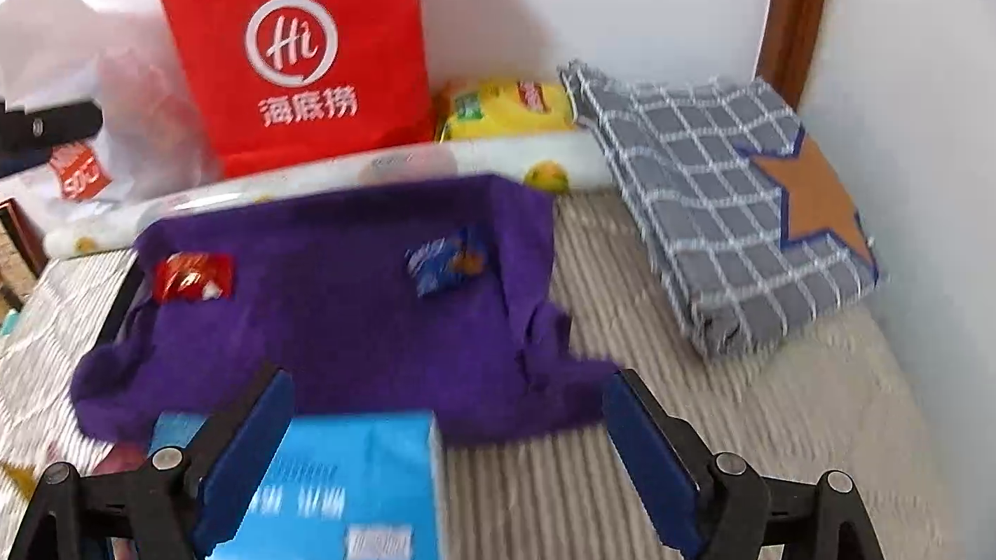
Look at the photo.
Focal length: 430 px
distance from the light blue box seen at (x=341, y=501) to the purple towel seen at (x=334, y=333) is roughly 144 millimetres
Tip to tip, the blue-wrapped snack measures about 60 millimetres.
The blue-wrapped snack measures 37 millimetres across.
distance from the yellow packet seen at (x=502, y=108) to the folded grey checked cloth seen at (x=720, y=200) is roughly 225 millimetres
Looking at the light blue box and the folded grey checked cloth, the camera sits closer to the light blue box.
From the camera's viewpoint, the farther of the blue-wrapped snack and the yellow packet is the yellow packet.
